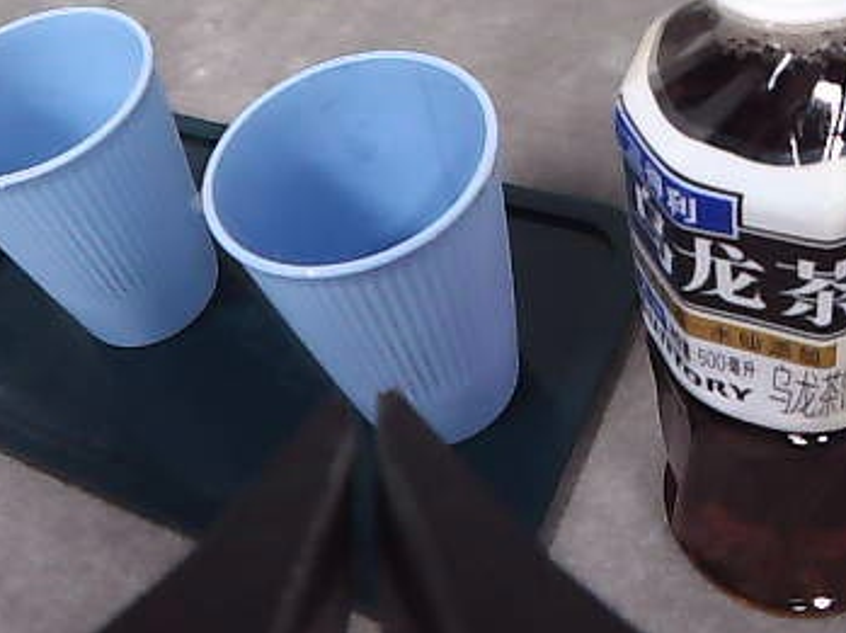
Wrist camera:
Relative to the end effector, the dark bottle falls on the right.
The dark bottle lies at roughly 19 centimeters from the camera.
